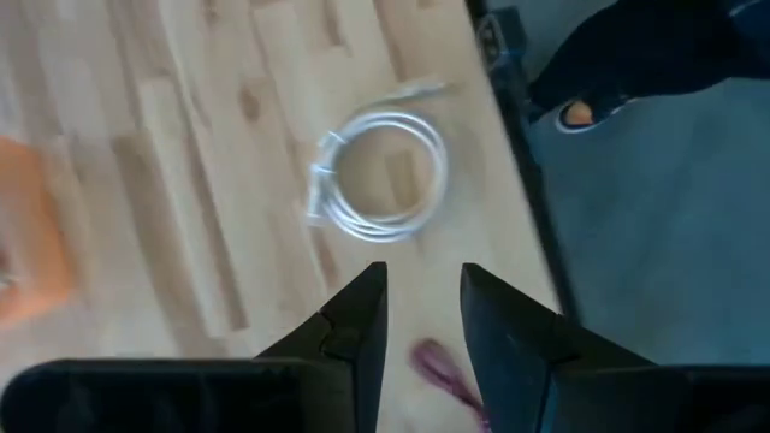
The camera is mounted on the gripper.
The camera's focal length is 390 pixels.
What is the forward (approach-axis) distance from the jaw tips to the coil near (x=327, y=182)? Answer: Approx. 28 centimetres
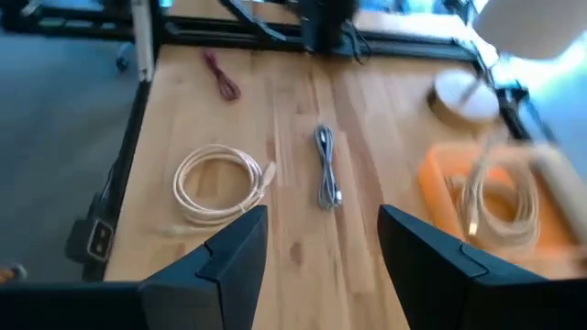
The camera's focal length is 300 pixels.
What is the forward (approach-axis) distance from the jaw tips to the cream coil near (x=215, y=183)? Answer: Approx. 33 centimetres
